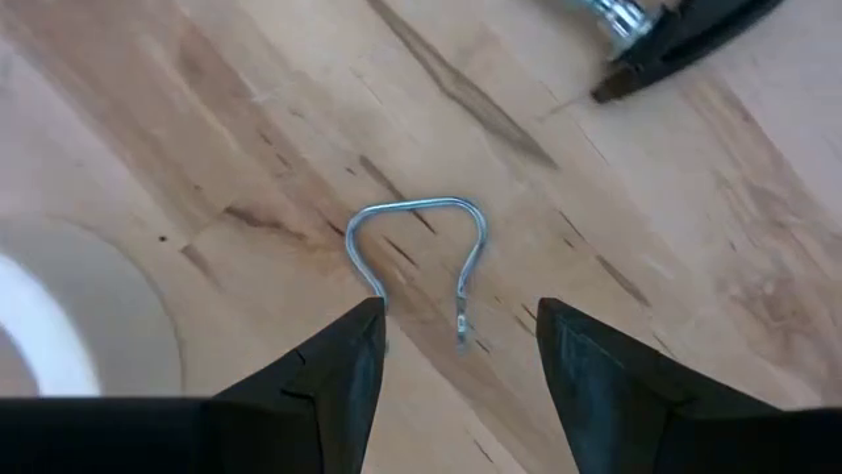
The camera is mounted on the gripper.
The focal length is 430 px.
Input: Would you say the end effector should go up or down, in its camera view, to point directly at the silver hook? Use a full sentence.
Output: Going by the hand-eye camera, the hand must shift toward the silver hook up.
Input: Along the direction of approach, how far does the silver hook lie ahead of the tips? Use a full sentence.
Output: Depth-wise, along the approach, the silver hook lies in front of the fingers by 45 mm.
